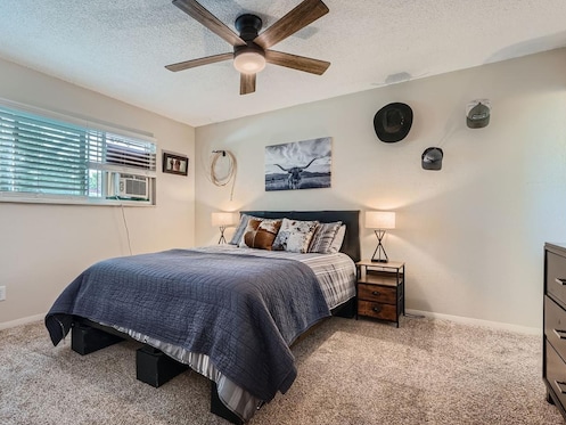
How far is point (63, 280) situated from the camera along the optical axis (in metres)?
3.12

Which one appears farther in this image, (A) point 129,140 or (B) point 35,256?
(A) point 129,140

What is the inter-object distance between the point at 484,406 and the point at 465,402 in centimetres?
9

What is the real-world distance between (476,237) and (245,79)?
2.58 metres

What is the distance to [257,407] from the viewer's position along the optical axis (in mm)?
1538

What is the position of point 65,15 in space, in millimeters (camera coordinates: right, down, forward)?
(-1550, -1399, 2097)

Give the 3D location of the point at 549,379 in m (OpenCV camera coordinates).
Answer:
(1.44, 0.91, 1.75)

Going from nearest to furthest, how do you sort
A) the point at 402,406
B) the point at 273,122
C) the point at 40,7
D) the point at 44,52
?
the point at 402,406
the point at 40,7
the point at 44,52
the point at 273,122

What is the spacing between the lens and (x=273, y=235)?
349cm

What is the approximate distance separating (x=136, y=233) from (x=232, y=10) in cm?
290

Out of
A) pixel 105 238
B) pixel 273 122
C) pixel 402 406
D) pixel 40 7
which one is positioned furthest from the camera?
pixel 273 122

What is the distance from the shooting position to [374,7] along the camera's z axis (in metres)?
2.14

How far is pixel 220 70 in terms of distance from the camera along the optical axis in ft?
9.71

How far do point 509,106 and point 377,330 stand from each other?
238 centimetres

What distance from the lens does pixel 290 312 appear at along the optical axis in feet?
6.50

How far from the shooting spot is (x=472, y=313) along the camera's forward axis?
10.1 ft

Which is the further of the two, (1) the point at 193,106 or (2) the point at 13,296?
(1) the point at 193,106

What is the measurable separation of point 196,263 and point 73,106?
245 cm

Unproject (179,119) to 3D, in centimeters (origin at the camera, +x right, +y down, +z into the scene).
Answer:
(-154, -138, 445)

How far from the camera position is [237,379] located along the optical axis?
4.69 feet

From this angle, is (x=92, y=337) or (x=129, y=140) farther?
(x=129, y=140)

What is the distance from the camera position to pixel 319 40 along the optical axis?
2.50 meters

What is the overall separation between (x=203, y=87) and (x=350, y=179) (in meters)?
1.96
